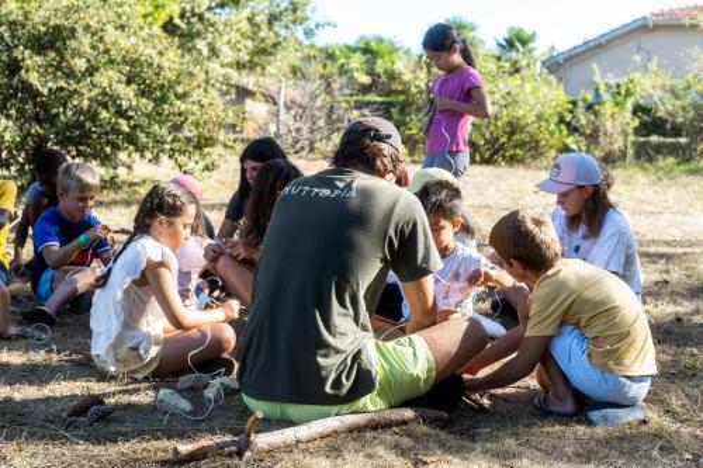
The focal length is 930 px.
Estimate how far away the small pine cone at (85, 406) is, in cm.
389.5
